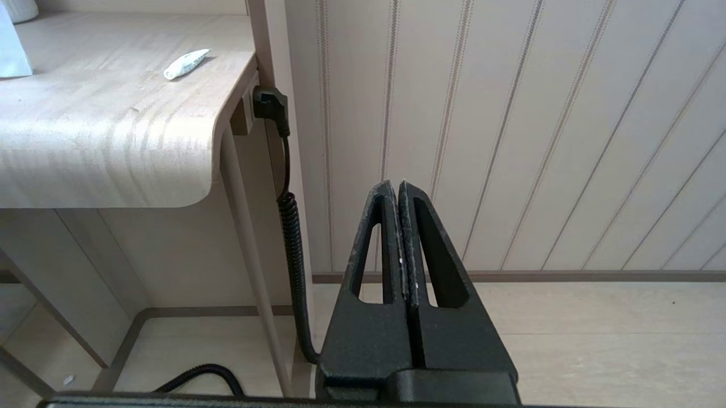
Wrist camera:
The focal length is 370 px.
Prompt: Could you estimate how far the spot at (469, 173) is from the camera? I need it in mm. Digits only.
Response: 781

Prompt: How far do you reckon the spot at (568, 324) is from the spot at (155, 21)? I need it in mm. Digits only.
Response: 1086

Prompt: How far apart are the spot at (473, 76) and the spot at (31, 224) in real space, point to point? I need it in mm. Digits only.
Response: 816

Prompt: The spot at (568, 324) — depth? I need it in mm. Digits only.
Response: 931

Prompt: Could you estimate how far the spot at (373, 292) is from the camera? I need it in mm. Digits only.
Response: 1047

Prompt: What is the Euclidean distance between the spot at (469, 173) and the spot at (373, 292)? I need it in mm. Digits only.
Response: 461

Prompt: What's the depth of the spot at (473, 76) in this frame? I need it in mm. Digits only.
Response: 638

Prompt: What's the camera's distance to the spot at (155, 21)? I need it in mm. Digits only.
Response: 500

